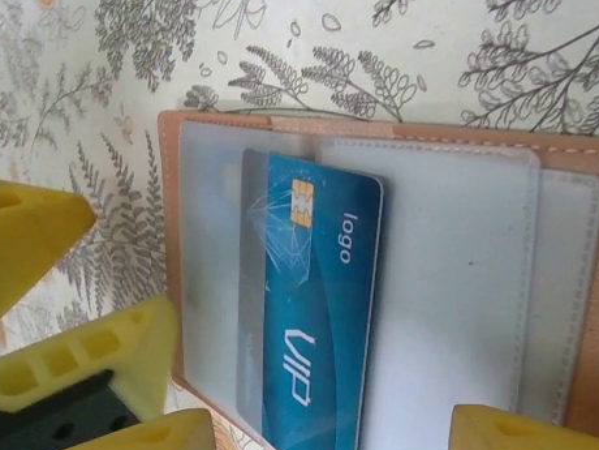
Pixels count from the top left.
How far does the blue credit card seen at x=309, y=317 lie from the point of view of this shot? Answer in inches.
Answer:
Close to 5.2 in.
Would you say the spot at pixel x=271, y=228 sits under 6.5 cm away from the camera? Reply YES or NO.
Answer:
NO.
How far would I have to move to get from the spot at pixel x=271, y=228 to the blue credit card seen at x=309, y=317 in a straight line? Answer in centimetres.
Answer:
It's about 2.7 cm.
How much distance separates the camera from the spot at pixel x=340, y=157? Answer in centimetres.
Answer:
It's 12.7 cm away.
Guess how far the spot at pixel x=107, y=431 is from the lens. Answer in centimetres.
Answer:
Looks like 14.9 cm.
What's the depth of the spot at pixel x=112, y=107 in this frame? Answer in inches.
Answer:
I'd estimate 8.9 in.
